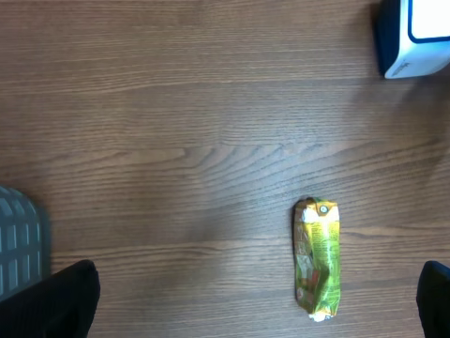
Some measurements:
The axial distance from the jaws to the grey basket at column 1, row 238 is 15.2 centimetres.
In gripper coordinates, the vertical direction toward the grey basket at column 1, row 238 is down.
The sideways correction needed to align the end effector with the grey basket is 23.5 centimetres to the left.
